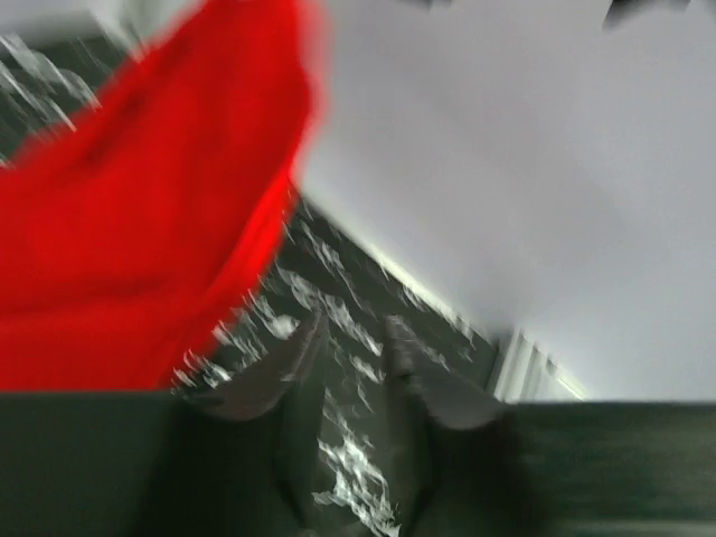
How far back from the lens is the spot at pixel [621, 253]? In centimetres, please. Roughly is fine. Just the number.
53
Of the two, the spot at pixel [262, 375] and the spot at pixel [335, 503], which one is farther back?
spot at pixel [335, 503]
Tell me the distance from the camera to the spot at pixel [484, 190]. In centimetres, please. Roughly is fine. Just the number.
56
